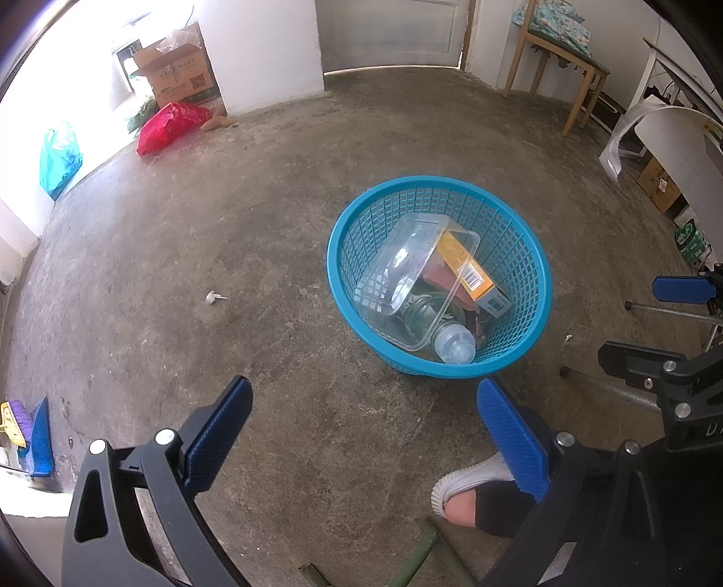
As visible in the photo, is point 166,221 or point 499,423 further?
point 166,221

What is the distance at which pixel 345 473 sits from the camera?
371 mm

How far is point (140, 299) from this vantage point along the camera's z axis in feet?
1.666

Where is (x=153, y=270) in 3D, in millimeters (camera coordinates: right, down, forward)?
(-506, -79, 540)

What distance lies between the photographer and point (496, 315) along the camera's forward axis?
1.069ft

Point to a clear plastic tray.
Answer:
(398, 275)

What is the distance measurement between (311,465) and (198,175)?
81.9 cm

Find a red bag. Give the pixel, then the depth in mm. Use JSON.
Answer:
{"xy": [166, 126], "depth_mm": 718}

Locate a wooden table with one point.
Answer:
(561, 49)

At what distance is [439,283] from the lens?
1.088 ft

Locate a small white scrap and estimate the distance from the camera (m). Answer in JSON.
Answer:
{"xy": [214, 297], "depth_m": 0.499}

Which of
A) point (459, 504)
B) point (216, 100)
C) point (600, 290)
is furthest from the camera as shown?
point (216, 100)

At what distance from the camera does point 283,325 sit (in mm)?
476

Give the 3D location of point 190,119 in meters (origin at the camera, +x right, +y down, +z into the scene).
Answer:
(-0.672, -0.723, 0.769)

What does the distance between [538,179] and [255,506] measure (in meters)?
1.035

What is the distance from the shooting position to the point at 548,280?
0.854 ft

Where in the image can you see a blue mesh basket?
[356,211]

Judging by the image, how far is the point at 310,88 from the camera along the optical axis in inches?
32.78

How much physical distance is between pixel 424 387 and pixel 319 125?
80.3 centimetres

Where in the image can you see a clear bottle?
(452, 342)

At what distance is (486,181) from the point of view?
2.073 ft

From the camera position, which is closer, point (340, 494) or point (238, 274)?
point (340, 494)

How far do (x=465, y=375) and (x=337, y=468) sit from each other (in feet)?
0.905
